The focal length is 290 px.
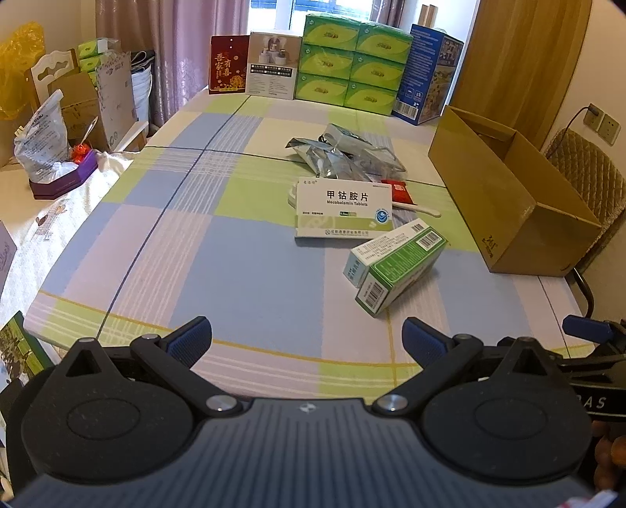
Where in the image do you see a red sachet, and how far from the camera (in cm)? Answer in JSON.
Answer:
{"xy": [398, 190], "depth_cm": 43.3}

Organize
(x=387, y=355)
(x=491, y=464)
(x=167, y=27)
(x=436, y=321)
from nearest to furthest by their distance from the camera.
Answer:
1. (x=491, y=464)
2. (x=387, y=355)
3. (x=436, y=321)
4. (x=167, y=27)

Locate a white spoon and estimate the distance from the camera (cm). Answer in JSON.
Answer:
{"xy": [418, 208], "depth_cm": 39.0}

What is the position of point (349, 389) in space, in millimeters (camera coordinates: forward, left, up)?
(235, -37, -124)

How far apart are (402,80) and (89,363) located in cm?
82.6

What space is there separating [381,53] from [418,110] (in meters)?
0.18

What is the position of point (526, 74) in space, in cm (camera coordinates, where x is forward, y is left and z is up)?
(65.2, -75.4, 60.5)

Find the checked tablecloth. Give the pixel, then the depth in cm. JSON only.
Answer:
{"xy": [219, 250], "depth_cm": 32.7}

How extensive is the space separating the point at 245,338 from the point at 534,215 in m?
0.37

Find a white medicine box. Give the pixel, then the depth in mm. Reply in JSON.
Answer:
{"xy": [343, 213], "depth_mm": 343}

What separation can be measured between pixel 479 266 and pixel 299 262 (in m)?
0.26

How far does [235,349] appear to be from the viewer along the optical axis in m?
0.25

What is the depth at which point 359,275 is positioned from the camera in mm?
303

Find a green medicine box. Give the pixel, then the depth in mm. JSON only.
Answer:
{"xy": [397, 270], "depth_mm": 266}

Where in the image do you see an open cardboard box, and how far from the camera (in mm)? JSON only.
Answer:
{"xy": [509, 195], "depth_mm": 323}

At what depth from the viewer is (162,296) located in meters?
0.27

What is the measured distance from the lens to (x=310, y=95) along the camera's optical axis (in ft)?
2.26

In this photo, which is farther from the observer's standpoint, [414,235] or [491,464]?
[414,235]

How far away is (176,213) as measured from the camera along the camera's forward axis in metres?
0.36

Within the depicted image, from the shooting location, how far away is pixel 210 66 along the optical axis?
607 mm

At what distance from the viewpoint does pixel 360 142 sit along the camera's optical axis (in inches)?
19.40

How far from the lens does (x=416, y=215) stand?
43.4 cm

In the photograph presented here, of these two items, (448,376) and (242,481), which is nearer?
(242,481)
